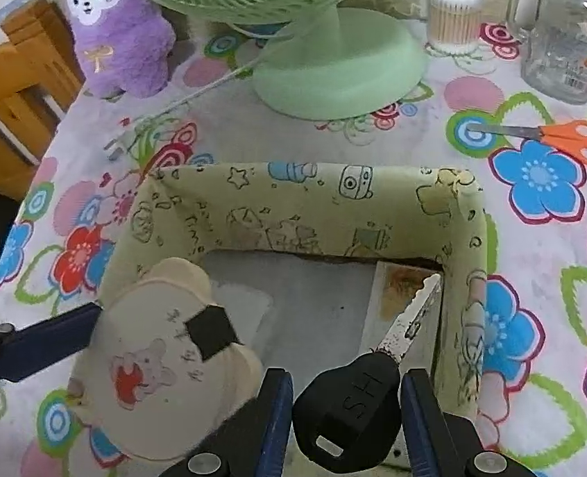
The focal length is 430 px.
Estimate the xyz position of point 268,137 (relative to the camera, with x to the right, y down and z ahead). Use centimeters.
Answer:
(-2.3, -9.2, 38.0)

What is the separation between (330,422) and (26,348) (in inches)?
4.64

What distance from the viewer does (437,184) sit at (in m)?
0.204

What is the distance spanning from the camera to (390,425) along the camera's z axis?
0.374 ft

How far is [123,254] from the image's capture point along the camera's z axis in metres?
0.231

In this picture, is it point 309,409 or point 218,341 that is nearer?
point 309,409

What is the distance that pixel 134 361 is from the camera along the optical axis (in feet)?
0.513

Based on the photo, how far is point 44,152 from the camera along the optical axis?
0.683 m

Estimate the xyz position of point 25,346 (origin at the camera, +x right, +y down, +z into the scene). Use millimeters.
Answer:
(-105, 38, 137)

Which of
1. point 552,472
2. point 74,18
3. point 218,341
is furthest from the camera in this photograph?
point 74,18

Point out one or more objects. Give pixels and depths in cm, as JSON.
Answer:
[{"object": "fabric box", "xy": [322, 189], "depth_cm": 22.7}, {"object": "key", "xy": [350, 411], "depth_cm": 11.2}]

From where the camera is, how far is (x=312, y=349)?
26.7cm

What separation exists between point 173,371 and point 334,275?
0.159 m

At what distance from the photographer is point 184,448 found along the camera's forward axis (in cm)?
13.7

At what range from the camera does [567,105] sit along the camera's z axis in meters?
0.332

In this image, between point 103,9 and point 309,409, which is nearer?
point 309,409

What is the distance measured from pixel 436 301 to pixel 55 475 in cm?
32.1

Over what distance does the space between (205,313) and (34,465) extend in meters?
0.277
